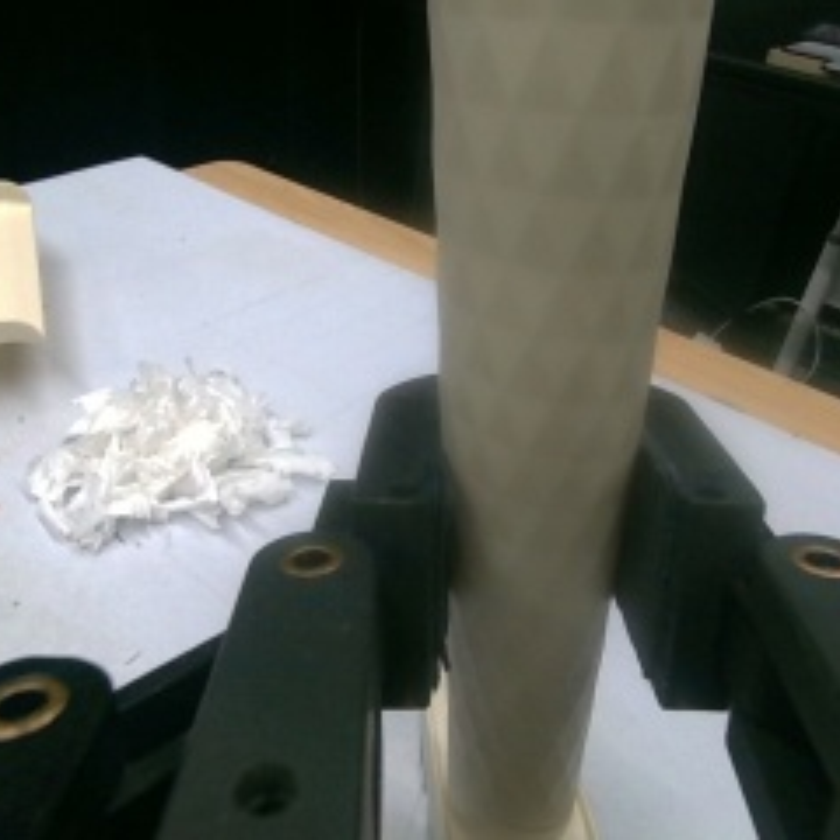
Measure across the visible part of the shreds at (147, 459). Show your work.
True size ≈ 11.5 cm
Endpoints: (37, 505), (270, 409)
Apparent size = √((270 − 37)² + (505 − 409)²) = 252 px
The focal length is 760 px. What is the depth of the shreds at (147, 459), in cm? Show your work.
Distance = focal length × true size ÷ apparent size = 760 × 11.5 ÷ 252 = 34.7 cm
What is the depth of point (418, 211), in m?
1.556
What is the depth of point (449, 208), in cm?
7.2
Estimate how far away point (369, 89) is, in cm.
145.7
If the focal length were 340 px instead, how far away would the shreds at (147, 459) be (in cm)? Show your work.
Distance = focal length × true size ÷ apparent size = 340 × 11.5 ÷ 252 = 15.5 cm
